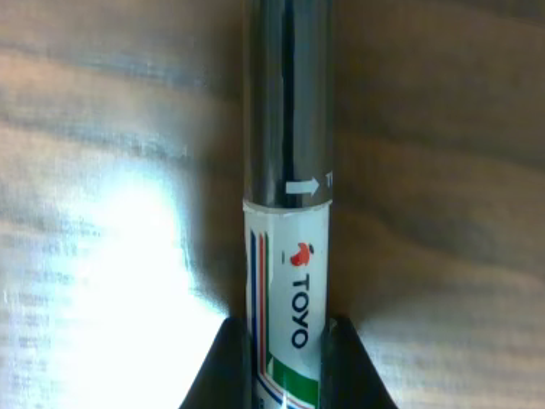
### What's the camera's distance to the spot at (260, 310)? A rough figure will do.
Roughly 8 centimetres.

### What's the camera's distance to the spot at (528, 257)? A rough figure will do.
Roughly 9 centimetres.

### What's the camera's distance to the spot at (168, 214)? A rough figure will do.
Roughly 9 centimetres.

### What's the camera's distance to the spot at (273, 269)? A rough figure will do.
Roughly 8 centimetres.

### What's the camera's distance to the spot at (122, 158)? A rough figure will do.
Roughly 9 centimetres.

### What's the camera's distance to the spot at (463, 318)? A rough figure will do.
Roughly 10 centimetres.

